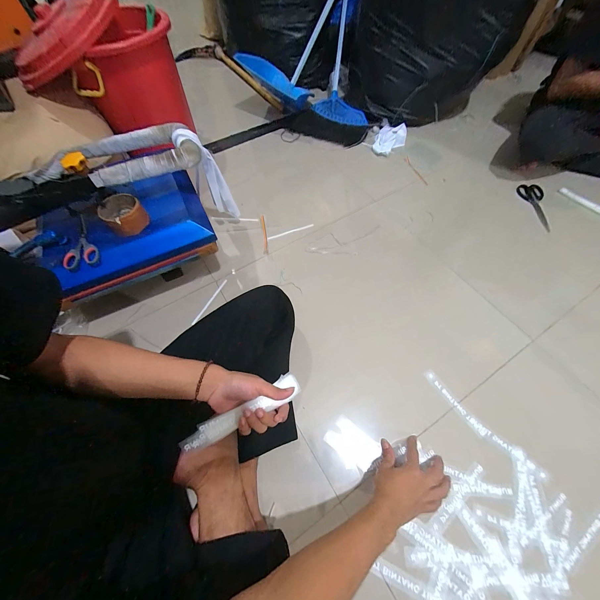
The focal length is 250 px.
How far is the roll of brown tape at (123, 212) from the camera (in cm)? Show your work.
Opposite edges: (106, 197), (143, 231)
Actual size: about 11.1 cm
Apparent size = sqrt((143 - 106)^2 + (231 - 197)^2) = 50 px
Depth = focal length * actual size / apparent size = 250 * 11.1 / 50 = 55.5 cm
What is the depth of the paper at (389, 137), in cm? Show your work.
Opposite edges: (373, 140), (405, 140)
Actual size: about 12.6 cm
Apparent size = 405 - 373 = 32 px
Depth = focal length * actual size / apparent size = 250 * 12.6 / 32 = 98.4 cm
